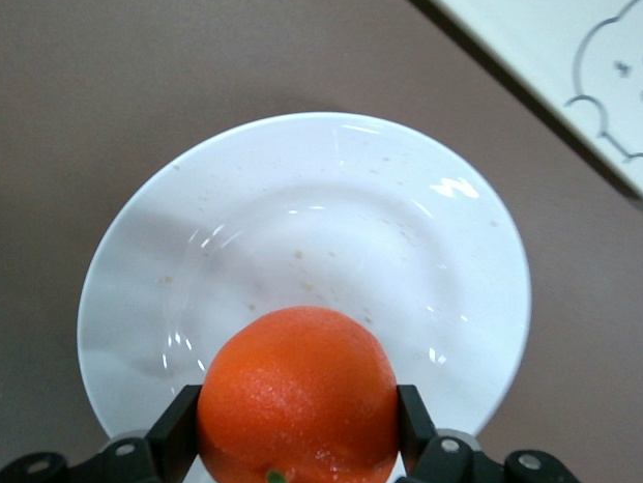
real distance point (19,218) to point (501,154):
25cm.
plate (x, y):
(301,223)
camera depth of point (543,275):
24cm.
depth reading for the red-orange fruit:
13cm.
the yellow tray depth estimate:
No yellow tray visible.
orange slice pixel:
Orange slice not visible.
